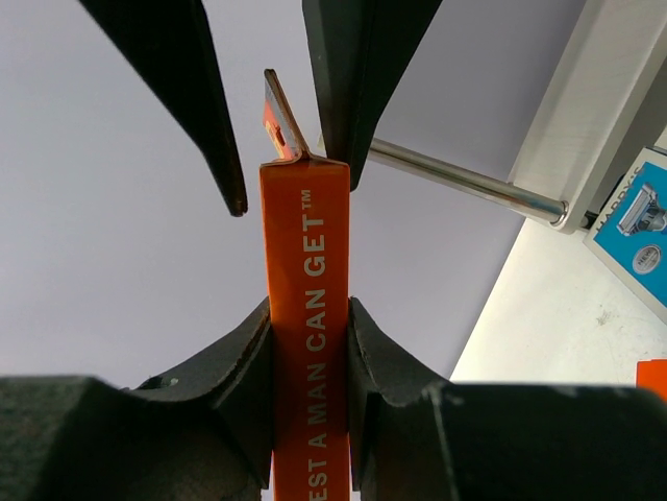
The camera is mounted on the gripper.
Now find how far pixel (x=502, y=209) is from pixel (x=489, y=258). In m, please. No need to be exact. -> 0.08 m.
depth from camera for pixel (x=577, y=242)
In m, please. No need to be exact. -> 0.51 m.
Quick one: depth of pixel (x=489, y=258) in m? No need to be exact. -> 0.69 m.
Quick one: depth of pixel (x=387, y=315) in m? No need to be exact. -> 0.73 m.
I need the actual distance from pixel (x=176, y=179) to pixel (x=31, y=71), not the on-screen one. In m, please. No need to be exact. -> 0.25 m.
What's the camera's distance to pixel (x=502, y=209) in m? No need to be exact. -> 0.66 m.
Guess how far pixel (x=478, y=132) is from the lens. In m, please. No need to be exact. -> 0.62 m.
